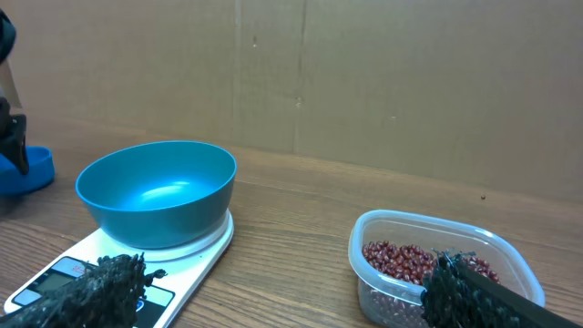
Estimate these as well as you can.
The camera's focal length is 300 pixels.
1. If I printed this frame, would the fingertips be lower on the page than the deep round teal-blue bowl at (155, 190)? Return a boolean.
True
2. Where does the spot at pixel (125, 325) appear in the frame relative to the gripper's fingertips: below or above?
Below
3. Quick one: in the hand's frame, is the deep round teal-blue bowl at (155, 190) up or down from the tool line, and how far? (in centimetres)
down: 13.1
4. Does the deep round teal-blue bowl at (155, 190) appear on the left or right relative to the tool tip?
left
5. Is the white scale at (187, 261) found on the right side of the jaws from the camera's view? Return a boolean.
False
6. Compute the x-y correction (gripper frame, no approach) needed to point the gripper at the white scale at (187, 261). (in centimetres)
left: 11.1, down: 15.8
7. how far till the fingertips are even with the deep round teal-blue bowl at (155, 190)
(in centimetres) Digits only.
27.6
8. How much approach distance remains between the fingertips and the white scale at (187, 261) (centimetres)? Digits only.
17.3
